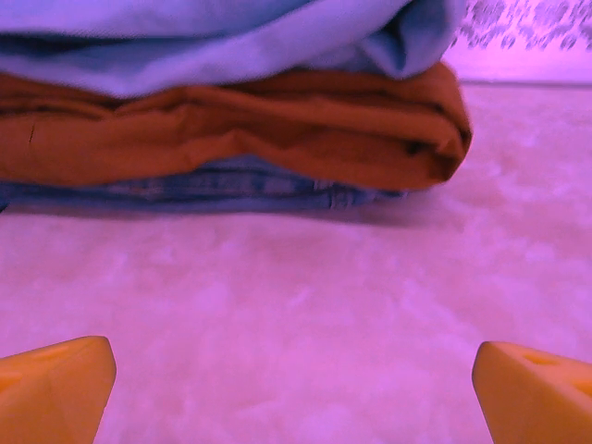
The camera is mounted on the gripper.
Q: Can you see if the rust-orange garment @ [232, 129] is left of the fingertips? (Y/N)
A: Y.
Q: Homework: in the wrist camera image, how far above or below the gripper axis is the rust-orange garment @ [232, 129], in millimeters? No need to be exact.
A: Up 29 millimeters.
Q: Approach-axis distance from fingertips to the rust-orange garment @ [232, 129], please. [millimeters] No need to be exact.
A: 143 millimeters.
